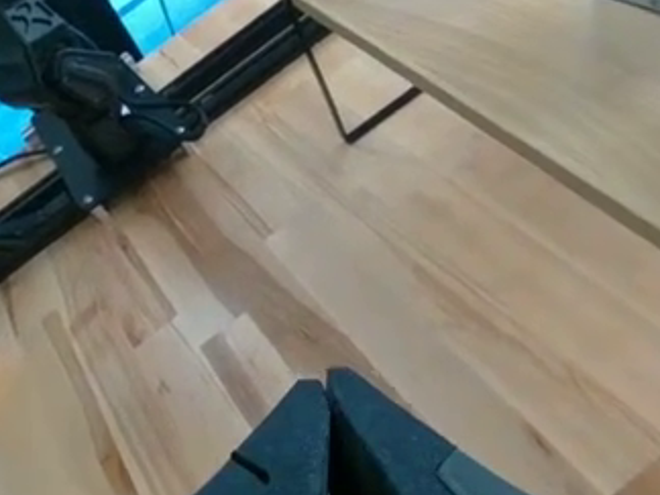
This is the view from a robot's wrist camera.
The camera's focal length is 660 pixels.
### Please tell me the depth of pixel <473, 198> as seen from the camera. (in cm)
49.0

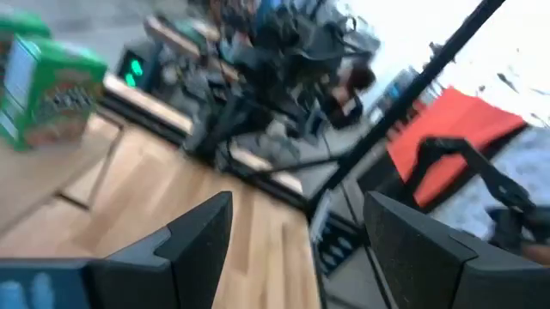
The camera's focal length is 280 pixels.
### Please tell me the depth of pixel <354, 233> as seen from the camera. (in cm)
90.7

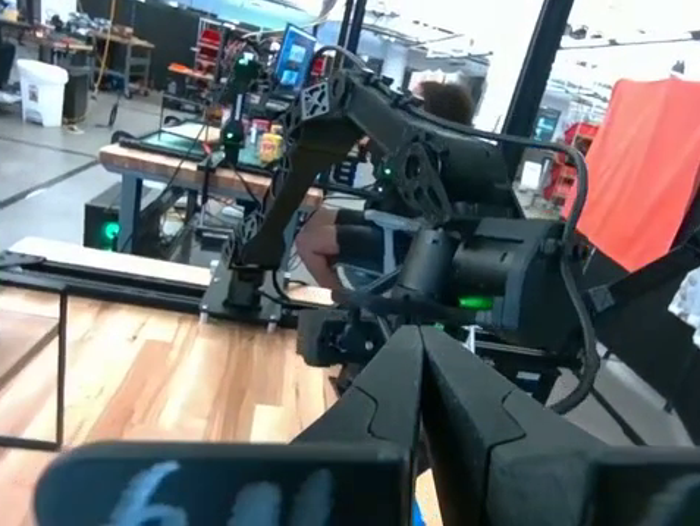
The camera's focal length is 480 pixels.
### Please tell me the depth of pixel <5, 507> as seen from the camera. (in cm)
42.2

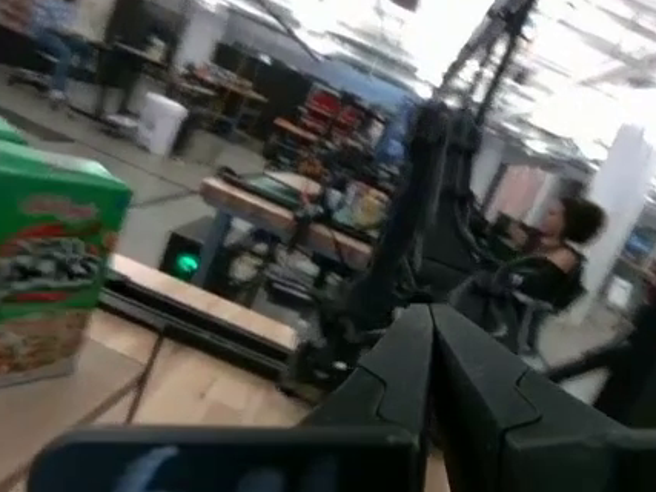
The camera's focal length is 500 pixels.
### Please tell me the depth of pixel <447, 28> as seen from the camera. (in cm)
458.3

